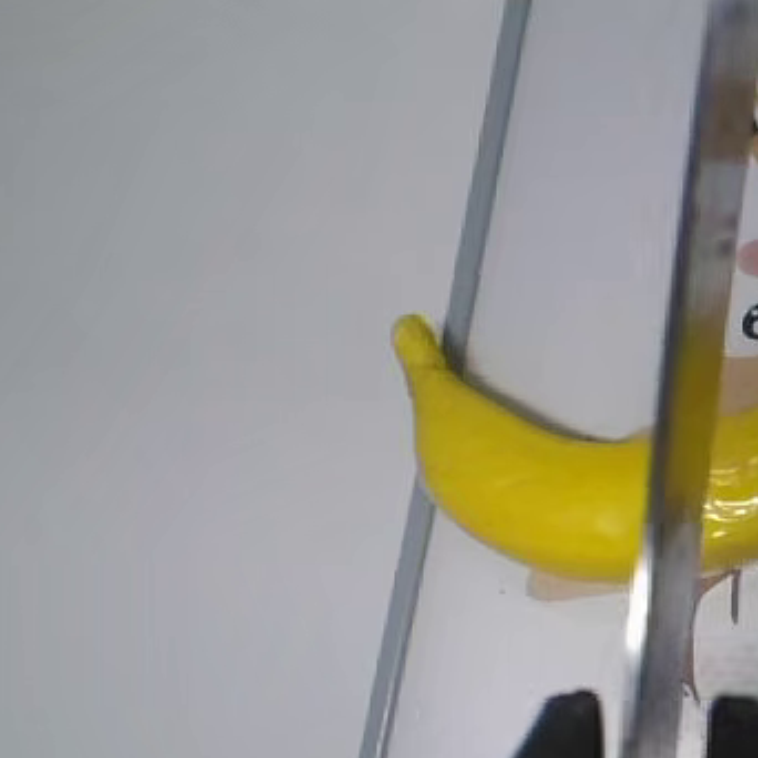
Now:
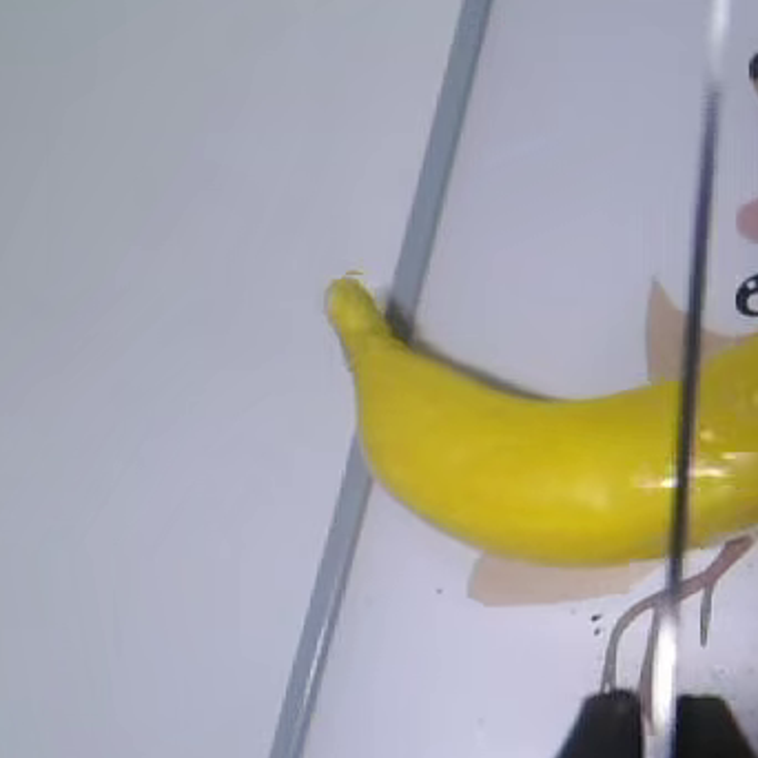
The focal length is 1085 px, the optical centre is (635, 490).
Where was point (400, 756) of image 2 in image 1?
[477, 740]
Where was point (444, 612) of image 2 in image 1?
[508, 613]
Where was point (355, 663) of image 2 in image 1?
[433, 662]
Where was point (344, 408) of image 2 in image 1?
[408, 443]
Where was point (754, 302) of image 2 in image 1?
out of view
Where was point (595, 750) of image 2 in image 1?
on the gripper
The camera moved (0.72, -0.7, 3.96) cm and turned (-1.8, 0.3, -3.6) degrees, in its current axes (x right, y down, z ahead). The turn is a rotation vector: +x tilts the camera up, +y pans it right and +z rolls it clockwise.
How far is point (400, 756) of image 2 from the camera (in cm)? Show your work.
Same point in image 1: (477, 740)
Lens distortion: small
Corrected for the turn = (477, 740) rotated by (1.8, -0.3, 3.6) degrees = (458, 694)
Shift in y = 694 − 756 = -62 px
Pixels from centre = 694 − 490 = 204 px
Depth = (focal length × move down − pixels from centre × move ahead) / shift = (1085 × (-0.7) − 204 × 3.96) / (-62) = (-759.5 − 807.84) / (-62) = -1567.34 / (-62) = 25.3 cm
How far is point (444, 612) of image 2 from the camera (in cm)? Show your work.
Same point in image 1: (508, 613)
Lens distortion: small
Corrected for the turn = (508, 613) rotated by (1.8, -0.3, 3.6) degrees = (496, 570)
Shift in x = 496 − 444 = 52 px
Pixels from centre = 496 − 635 = -139 px
Depth = (focal length × move right − pixels from centre × move ahead) / shift = (1085 × 0.72 − (-139) × 3.96) / 52 = (781.2 − (-550.44)) / 52 = 1331.64 / 52 = 25.6 cm
